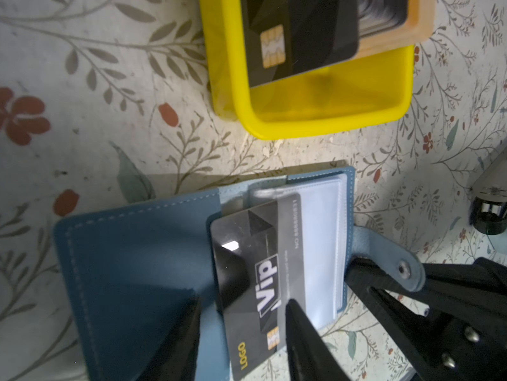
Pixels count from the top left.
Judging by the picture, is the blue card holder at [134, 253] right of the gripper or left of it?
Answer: left
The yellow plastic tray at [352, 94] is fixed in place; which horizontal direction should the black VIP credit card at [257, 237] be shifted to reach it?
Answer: right
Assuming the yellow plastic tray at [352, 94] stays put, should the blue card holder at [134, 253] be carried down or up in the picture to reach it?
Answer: up
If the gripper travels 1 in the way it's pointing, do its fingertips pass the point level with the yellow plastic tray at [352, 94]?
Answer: No.
